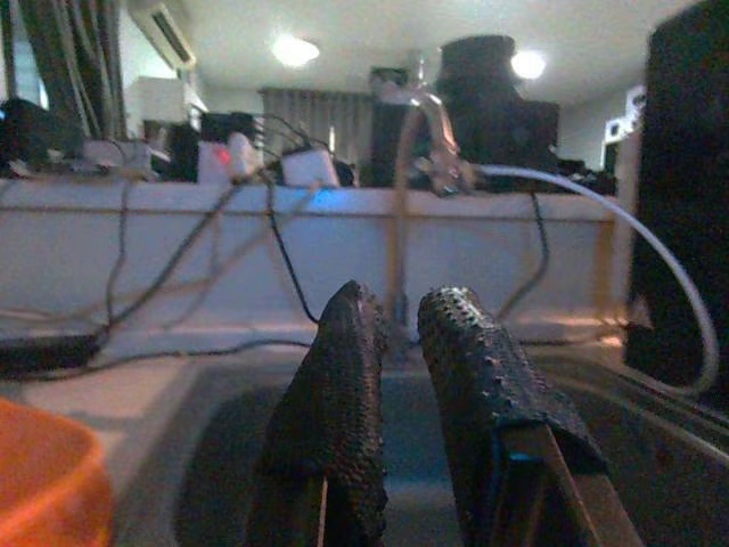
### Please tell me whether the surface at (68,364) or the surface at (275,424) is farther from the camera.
the surface at (68,364)

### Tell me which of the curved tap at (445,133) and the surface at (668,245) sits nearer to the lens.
the curved tap at (445,133)

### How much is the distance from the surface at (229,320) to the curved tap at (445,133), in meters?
about 0.382 m

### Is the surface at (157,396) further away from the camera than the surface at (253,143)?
no

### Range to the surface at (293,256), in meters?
about 0.616 m

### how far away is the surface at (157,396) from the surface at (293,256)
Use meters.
about 0.233 m

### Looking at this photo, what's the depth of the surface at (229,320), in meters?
about 0.632 m

